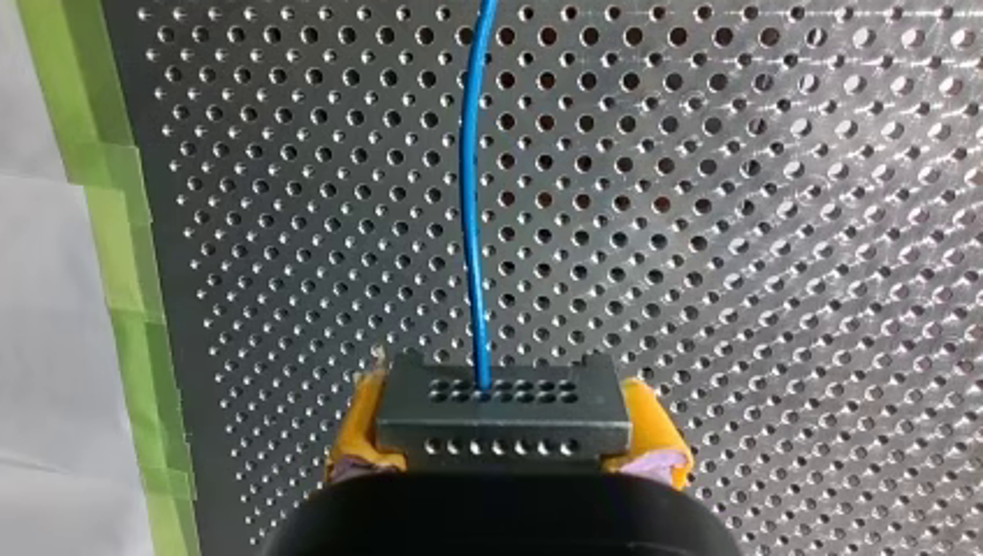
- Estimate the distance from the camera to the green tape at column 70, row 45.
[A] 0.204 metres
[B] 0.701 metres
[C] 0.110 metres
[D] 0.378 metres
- D
